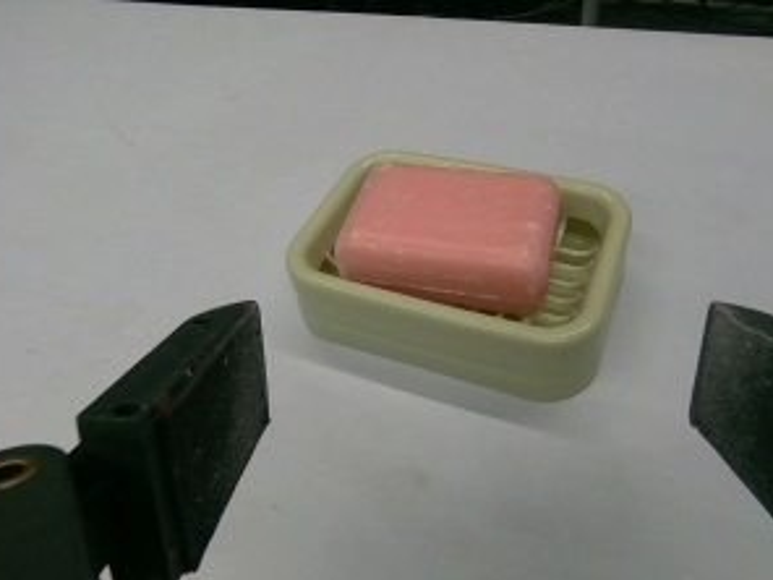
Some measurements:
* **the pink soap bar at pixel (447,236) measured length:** 7.4 centimetres.
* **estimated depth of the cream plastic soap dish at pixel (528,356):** 18.7 centimetres.
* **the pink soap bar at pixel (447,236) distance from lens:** 19.7 centimetres.
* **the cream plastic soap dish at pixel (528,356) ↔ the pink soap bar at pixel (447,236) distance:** 5.0 centimetres.
